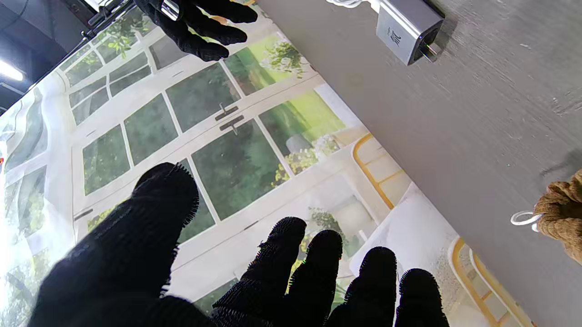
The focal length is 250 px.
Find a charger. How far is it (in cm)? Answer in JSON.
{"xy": [409, 21], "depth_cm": 22.1}
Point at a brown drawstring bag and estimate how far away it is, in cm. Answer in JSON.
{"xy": [558, 205], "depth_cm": 17.6}
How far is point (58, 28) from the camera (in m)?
3.112
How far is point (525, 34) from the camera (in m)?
0.162
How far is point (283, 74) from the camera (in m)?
0.698
